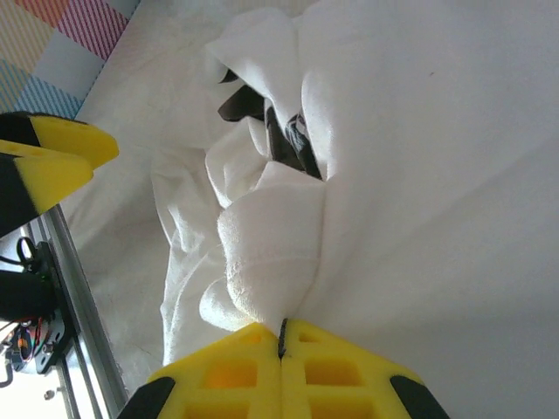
[request] What's the camera's distance to the white cloth near 271,253? (in inches)
[reply] About 3.6 inches.
[request] How far is point 131,175 from where the picture was taken? (in inches)
[reply] 16.2 inches or so.
[request] How far is the white cloth near 271,253 to point 37,14? (in inches)
[reply] Close to 26.8 inches.
[request] What's the distance from my viewpoint to point 184,37? (in inches)
[reply] It's about 17.1 inches away.
[request] What depth would a depth sensor at the camera report for point 540,330? (in inches)
[reply] Roughly 5.8 inches.
[request] Depth comparison between point 67,264 and point 37,14: which is farther?
[reply] point 37,14
